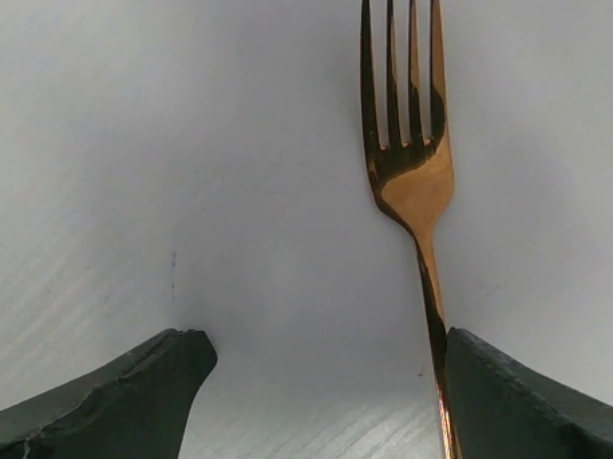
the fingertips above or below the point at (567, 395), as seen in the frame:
above
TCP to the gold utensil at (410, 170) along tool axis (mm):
33
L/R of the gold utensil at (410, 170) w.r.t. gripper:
right
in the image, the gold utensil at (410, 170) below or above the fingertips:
above
